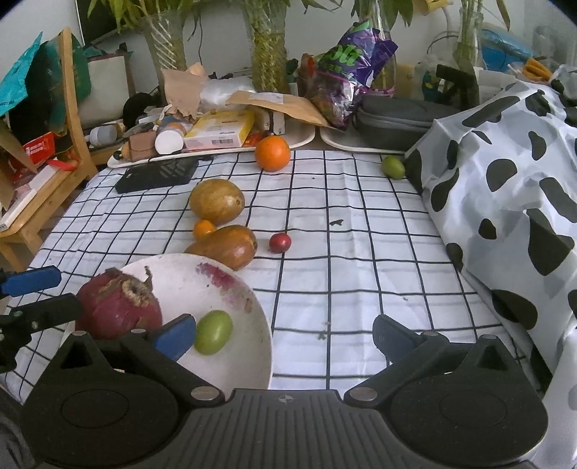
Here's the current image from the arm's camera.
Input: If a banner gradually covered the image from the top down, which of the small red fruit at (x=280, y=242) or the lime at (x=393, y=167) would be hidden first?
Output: The lime.
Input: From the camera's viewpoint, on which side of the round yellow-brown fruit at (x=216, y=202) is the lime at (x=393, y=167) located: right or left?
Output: Right.
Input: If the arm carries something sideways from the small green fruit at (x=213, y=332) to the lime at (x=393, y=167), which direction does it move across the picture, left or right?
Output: Right.
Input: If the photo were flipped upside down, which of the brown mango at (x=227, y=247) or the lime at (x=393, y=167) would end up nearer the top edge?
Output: The brown mango.
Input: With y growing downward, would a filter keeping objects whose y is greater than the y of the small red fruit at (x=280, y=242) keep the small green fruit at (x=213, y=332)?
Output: Yes.
